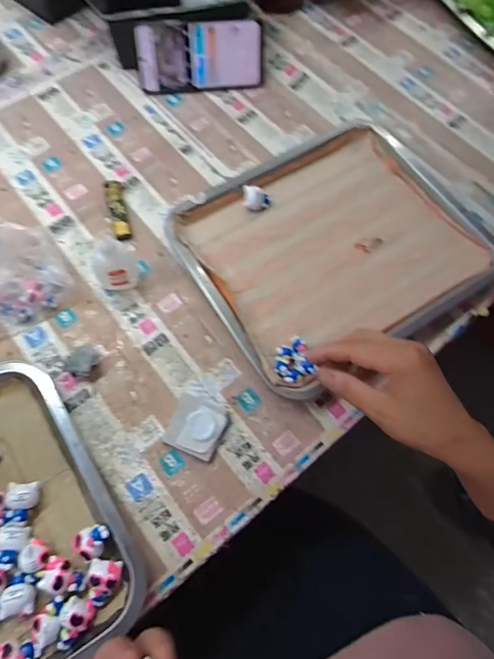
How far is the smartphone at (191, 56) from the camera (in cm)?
57.2
